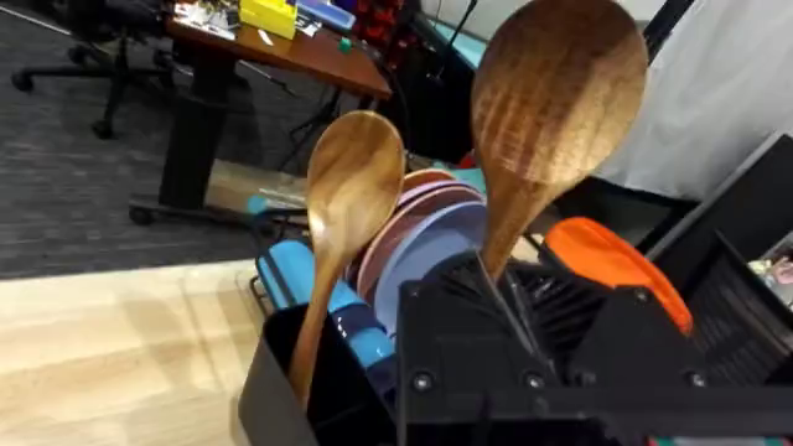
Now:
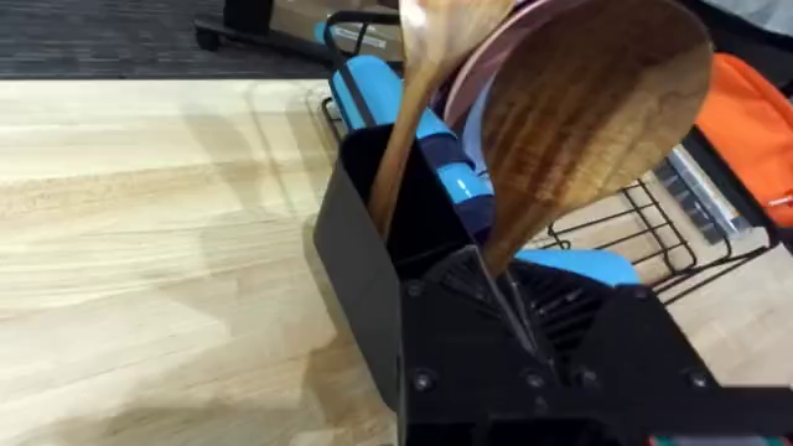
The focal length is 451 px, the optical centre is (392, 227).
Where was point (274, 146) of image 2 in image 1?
[204, 324]
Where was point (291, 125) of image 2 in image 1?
[221, 303]
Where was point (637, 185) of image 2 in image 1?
hidden
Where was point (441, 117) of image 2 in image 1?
[354, 288]
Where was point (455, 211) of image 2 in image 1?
[364, 374]
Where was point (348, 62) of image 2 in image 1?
[271, 249]
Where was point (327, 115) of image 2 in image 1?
[255, 292]
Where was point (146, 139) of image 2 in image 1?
[80, 329]
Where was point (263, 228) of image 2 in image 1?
[190, 406]
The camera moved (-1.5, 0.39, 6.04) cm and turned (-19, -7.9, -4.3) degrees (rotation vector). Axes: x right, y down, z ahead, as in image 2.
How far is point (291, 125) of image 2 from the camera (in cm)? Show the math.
Match in image 1: (221, 303)
Lens distortion: small
Without the rotation = (221, 303) rotated by (19, 7.9, 4.3) degrees = (289, 142)
Disparity in y = 142 − 125 = 17 px
Pixels from centre = 142 − 227 = -85 px
Depth = (focal length × move down − pixels from centre × move ahead) ÷ disparity = (451 × 0.39 − (-85) × 6.04) ÷ 17 = (175.89 − (-513.4)) ÷ 17 = 689.29 ÷ 17 = 40.5 cm
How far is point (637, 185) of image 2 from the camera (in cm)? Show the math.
Match in image 1: hidden, so can't triangulate
Depth ≈ 55.8 cm
